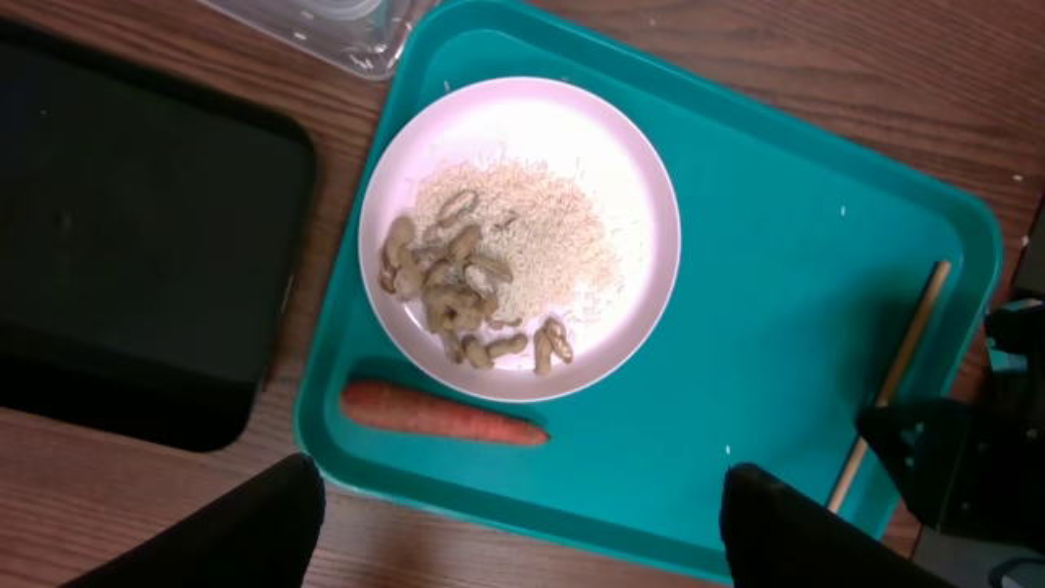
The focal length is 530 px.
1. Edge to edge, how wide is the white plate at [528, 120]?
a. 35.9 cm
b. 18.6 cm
b
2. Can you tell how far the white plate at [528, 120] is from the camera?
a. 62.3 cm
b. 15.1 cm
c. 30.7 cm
c
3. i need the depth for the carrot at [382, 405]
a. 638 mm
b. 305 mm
b
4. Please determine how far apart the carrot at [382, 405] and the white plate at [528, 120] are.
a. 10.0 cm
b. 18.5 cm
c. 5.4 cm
b
